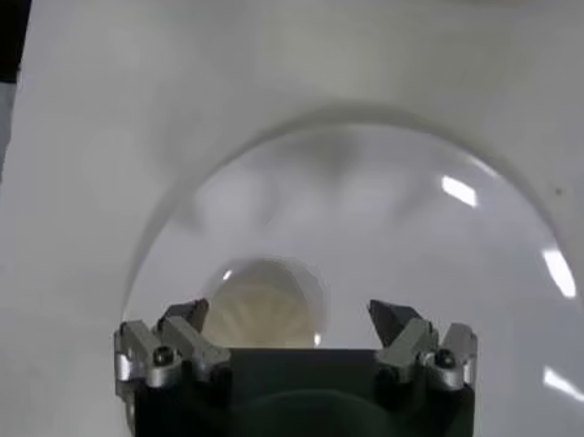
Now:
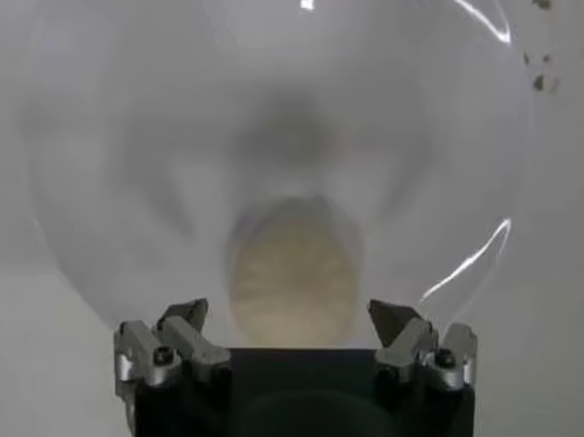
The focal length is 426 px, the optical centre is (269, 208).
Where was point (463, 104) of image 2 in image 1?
[525, 340]
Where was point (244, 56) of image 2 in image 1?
[328, 277]
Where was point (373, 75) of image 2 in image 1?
[442, 306]
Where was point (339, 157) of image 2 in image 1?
hidden
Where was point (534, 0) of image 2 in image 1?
out of view
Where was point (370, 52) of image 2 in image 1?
[442, 284]
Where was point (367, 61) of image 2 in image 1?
[439, 292]
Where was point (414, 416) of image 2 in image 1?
on the gripper
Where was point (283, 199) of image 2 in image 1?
hidden
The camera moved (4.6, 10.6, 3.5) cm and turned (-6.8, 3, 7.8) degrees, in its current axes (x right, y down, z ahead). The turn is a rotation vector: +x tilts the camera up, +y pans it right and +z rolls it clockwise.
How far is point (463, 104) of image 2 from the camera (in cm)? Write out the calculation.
Same point in image 1: (525, 340)
Lens distortion: small
Corrected for the turn = (525, 340) rotated by (6.8, -3, -7.8) degrees = (501, 251)
Shift in y = 251 - 104 = 147 px
Pixels from centre = 251 - 208 = 43 px
Depth = (focal length * move down - pixels from centre * move ahead) / shift = (426 * 10.6 - 43 * 3.5) / 147 = (4515.6 - 150.5) / 147 = 4365.1 / 147 = 29.7 cm
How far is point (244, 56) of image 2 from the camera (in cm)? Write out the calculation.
Same point in image 1: (328, 277)
Lens distortion: small
Corrected for the turn = (328, 277) rotated by (6.8, -3, -7.8) degrees = (310, 219)
Shift in y = 219 - 56 = 163 px
Pixels from centre = 219 - 208 = 11 px
Depth = (focal length * move down - pixels from centre * move ahead) / shift = (426 * 10.6 - 11 * 3.5) / 163 = (4515.6 - 38.5) / 163 = 4477.1 / 163 = 27.5 cm
